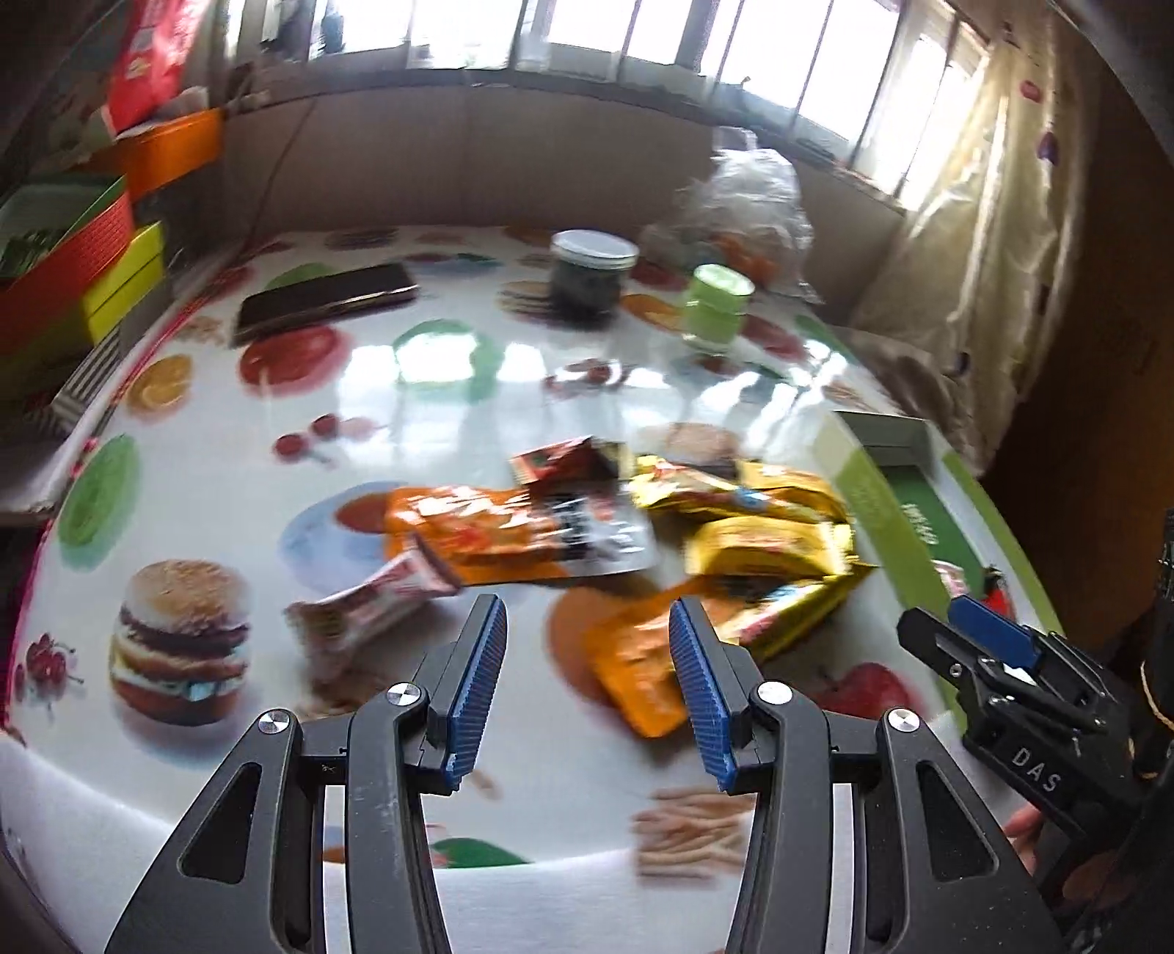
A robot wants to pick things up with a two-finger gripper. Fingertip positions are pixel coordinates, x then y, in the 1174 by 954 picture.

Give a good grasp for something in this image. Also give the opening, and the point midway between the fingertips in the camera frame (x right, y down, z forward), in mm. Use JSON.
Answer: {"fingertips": [[357, 578], [405, 654]], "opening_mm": 41, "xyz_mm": [-84, 50, 168]}

